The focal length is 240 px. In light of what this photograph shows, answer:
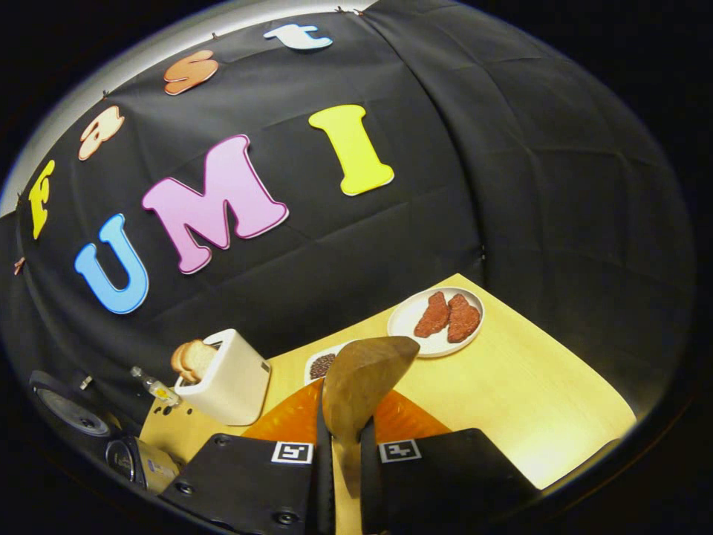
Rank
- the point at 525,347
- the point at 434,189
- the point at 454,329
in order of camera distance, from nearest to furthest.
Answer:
the point at 525,347 < the point at 454,329 < the point at 434,189

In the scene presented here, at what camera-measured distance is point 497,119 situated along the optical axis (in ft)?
1.636

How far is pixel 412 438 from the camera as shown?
69 mm

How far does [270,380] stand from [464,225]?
0.822 meters

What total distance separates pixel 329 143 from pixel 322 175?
0.367 ft

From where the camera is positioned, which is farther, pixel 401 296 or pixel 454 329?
pixel 401 296

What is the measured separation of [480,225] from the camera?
800 mm

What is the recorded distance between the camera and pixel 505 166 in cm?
58.4

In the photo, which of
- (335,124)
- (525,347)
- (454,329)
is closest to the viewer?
(525,347)

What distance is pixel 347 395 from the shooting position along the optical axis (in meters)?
0.084

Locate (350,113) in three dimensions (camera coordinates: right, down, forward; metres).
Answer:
(-0.010, -0.520, 0.573)

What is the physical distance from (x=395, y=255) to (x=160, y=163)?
2.562 ft

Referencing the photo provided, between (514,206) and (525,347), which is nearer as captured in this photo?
(525,347)

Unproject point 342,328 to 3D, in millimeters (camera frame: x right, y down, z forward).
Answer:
(-44, 218, 737)

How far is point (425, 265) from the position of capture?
776 mm

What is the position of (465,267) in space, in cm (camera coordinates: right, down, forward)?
(41.1, -0.3, 83.8)

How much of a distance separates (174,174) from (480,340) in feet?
2.774

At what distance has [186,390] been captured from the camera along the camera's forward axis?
0.309m

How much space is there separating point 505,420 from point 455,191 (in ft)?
2.497

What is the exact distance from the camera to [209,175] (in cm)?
49.7

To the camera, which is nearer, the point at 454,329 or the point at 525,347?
the point at 525,347

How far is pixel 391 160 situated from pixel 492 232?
0.450 metres

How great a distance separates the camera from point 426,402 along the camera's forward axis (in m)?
0.317
